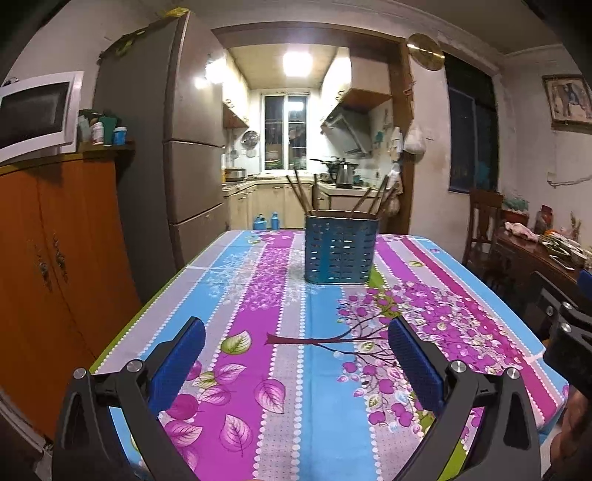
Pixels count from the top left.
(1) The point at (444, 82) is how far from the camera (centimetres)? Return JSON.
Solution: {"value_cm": 116.1}
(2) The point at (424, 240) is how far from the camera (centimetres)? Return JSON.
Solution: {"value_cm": 76.2}
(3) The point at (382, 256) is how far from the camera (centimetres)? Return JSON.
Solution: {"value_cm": 62.4}
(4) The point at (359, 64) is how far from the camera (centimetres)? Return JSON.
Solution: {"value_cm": 137.8}
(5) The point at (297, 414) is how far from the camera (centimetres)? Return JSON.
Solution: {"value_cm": 20.5}
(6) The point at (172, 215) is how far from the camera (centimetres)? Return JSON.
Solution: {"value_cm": 85.3}
